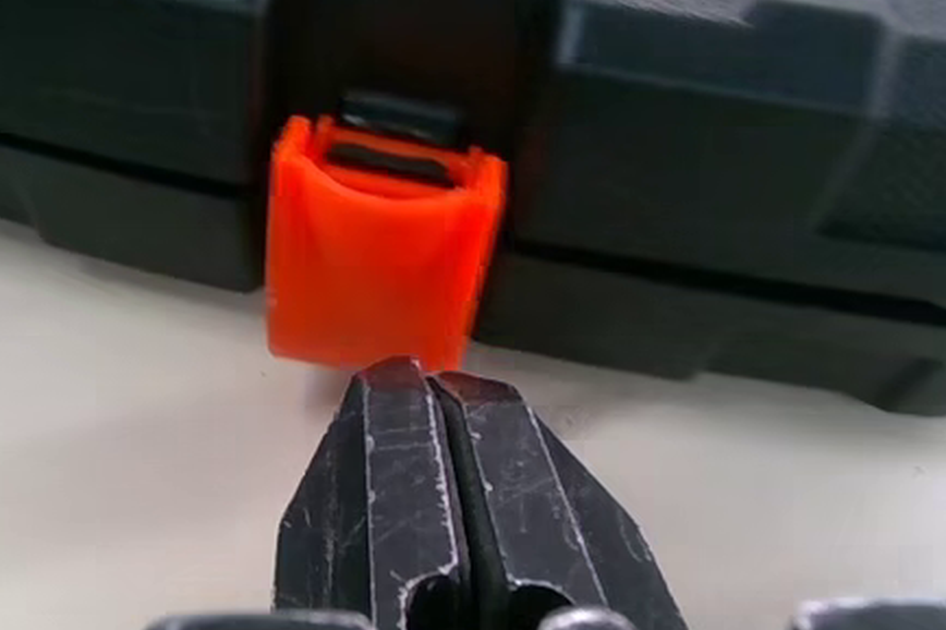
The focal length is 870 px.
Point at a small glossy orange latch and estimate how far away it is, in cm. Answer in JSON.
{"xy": [382, 223], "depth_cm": 9.9}
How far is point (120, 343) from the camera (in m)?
0.135
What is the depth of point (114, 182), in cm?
12.3
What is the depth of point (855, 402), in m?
0.138
